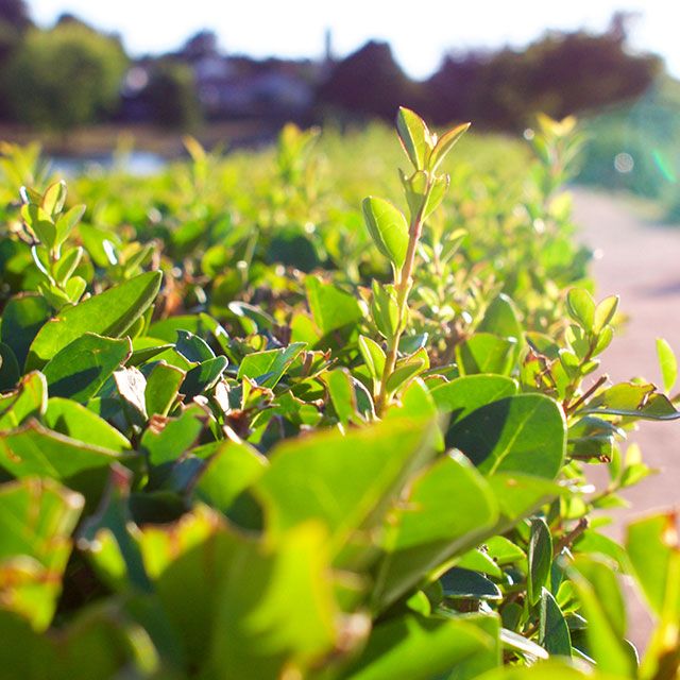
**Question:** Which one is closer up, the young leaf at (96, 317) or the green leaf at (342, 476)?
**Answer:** In the comparison between the young leaf at (96, 317) and the green leaf at (342, 476), the closer to the camera is the green leaf.

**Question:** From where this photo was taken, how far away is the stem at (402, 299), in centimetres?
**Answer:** The distance between the lens and the stem at (402, 299) is 34.0 cm.

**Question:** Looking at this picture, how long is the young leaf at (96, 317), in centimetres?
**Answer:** At full length, the young leaf at (96, 317) measures close to 4.9 cm.

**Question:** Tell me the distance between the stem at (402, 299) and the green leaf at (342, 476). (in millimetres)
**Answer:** Measured in 3D, the distance from the stem at (402, 299) to the green leaf at (342, 476) is 102 mm.

